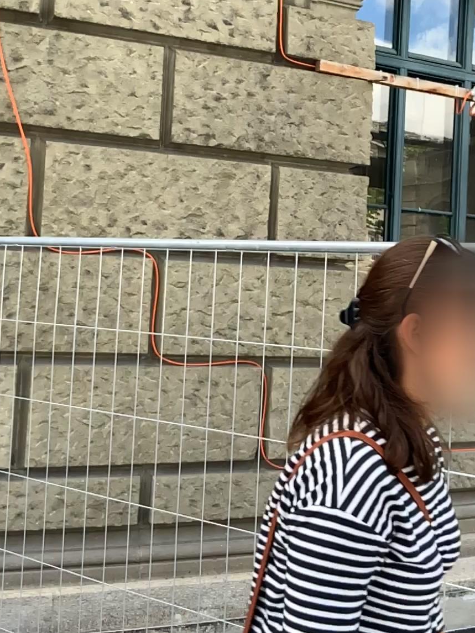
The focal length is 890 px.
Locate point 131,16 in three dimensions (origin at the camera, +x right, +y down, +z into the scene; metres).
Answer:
(-0.50, -1.41, 4.11)

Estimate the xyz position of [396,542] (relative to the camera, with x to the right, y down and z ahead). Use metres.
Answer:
(0.23, 0.33, 1.30)

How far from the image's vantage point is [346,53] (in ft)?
14.8

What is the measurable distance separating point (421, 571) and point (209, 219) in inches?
121

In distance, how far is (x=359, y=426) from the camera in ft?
4.19

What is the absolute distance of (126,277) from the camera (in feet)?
13.4

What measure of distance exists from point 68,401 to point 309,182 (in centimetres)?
160

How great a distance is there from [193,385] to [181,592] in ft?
3.11

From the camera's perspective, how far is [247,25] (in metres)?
4.30

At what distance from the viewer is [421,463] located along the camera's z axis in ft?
4.36

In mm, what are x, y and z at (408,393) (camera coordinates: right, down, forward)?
(255, 115, 1317)

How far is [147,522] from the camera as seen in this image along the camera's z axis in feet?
13.8

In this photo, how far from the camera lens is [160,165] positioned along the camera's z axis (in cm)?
420

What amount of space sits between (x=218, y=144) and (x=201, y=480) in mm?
1607

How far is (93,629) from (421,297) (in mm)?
3287

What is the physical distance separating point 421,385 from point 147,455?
304 cm

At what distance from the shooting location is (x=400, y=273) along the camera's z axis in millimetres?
1300

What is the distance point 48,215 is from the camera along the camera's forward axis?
4.04 m
